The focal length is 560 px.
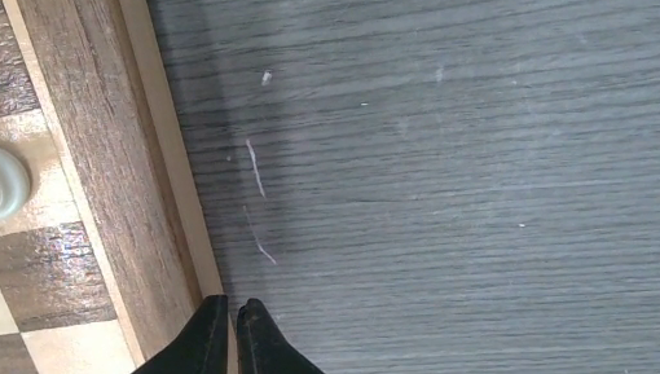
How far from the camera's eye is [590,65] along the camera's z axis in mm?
152

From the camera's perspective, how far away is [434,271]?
16.9cm

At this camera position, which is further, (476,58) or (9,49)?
(476,58)

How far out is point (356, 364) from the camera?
0.586 ft

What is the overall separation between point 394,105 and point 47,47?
87 millimetres

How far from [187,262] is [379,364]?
2.91 inches

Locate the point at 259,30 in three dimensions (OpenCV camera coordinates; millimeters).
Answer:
(-18, -40, 146)

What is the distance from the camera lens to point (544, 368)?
0.591ft

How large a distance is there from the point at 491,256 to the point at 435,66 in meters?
0.057

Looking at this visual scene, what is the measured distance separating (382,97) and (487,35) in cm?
2.8

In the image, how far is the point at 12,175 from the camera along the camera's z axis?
0.129 metres

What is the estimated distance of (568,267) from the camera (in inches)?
6.67

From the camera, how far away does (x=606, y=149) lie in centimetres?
15.9

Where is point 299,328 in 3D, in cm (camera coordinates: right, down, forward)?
(-1.0, 4.4, 17.4)

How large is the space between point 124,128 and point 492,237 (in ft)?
0.343

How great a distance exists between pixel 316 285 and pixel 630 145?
0.090m

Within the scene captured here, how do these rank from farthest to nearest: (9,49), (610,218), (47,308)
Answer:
(610,218) → (47,308) → (9,49)

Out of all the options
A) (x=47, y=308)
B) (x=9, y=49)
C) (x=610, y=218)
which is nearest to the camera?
(x=9, y=49)

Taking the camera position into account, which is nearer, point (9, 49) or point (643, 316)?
point (9, 49)

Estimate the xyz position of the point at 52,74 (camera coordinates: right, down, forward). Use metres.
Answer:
(-0.064, -0.027, 0.125)

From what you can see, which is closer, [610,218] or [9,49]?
[9,49]

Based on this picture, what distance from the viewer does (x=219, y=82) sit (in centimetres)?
14.9

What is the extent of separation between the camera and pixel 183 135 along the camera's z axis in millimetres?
153
